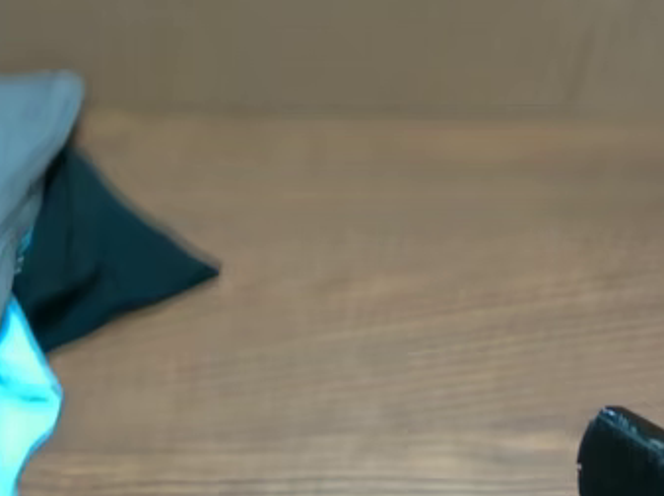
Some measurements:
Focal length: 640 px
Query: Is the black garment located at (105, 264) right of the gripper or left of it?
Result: left
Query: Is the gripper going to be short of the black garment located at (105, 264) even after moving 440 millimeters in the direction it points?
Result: No.
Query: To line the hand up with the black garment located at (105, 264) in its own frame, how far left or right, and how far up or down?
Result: 107 millimeters left; 128 millimeters down.
